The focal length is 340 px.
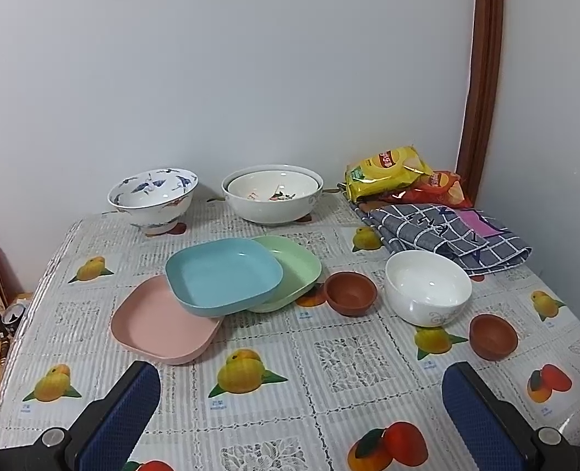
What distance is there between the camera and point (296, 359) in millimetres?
378

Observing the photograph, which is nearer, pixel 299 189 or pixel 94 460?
pixel 94 460

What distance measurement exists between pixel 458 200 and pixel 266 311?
47.9 centimetres

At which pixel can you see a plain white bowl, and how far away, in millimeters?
(427,286), 459 millimeters

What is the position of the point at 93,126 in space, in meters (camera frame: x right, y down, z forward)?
(-0.422, -0.244, 0.616)

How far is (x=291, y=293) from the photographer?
47.0 cm

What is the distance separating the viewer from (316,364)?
37.1cm

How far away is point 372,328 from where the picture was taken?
42.2 cm

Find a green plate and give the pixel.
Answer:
[293,266]

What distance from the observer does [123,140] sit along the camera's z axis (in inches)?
25.54

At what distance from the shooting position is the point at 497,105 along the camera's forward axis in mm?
705

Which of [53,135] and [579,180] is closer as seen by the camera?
[579,180]

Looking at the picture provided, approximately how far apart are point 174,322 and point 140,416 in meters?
0.348

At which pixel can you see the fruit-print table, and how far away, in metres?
(285, 414), 0.313 metres

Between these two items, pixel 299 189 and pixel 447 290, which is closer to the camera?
pixel 447 290

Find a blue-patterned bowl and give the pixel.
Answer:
[153,197]

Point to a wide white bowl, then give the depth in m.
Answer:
[271,191], 0.735 m

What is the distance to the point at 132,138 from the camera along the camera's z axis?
25.73 inches

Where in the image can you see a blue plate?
(222, 275)

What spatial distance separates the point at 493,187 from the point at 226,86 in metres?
0.699

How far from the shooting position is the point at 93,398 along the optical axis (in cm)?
31.0

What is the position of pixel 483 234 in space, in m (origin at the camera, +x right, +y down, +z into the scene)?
(0.368, -0.009, 0.571)

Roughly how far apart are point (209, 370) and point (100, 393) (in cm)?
13.8
